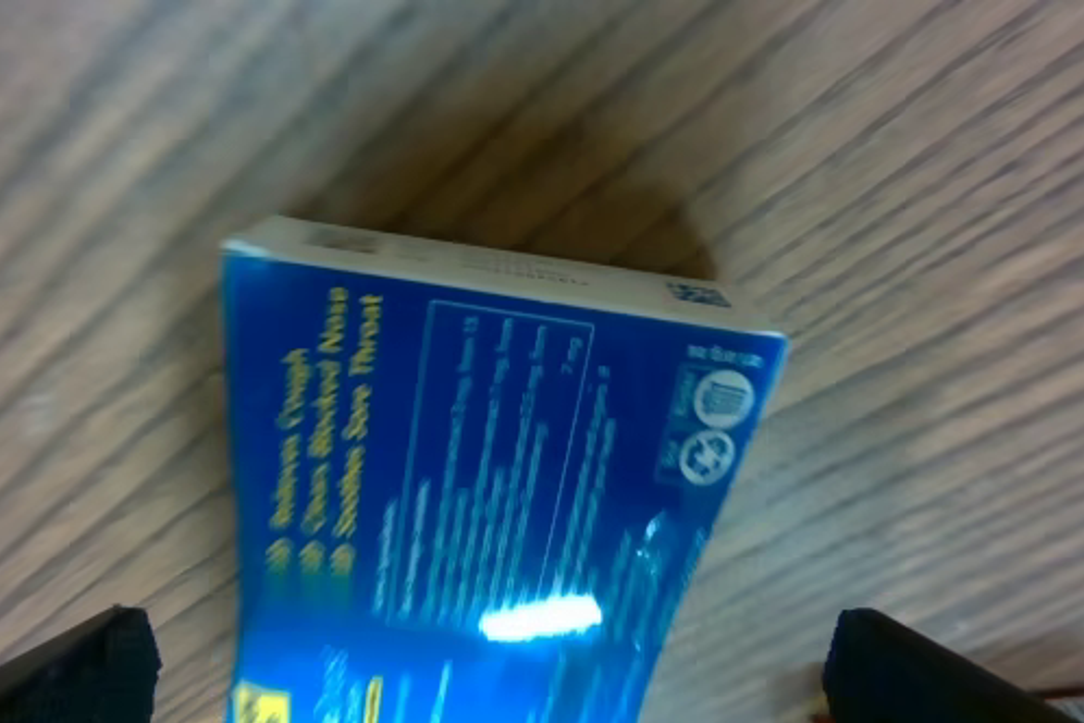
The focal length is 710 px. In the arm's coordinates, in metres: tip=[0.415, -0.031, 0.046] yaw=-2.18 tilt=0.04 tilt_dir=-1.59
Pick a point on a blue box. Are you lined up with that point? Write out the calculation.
Blue box: at (495, 403)
Going straight down, the gripper lands at: (477, 560)
Error right in the image: about 0.002 m
Error up in the image: about 0.026 m
Image right, in the arm's axes = (cos(yaw), sin(yaw)) = (cos(-2.18), sin(-2.18)) = (-0.572, -0.820)
Image up, in the arm's axes = (-sin(yaw), cos(yaw)) = (0.820, -0.572)
Move = error right * image right + error up * image up = 0.002 * (-0.572, -0.820) + 0.026 * (0.820, -0.572) = (0.020, -0.017) m
New position = tip + move = (0.415, -0.031) + (0.020, -0.017) = (0.435, -0.048) m
Distance to move = sqrt(0.020^2 + (-0.017)^2) = 0.026 m
Lined up (within 0.02 m)? 0.026 >= 0.02, so no
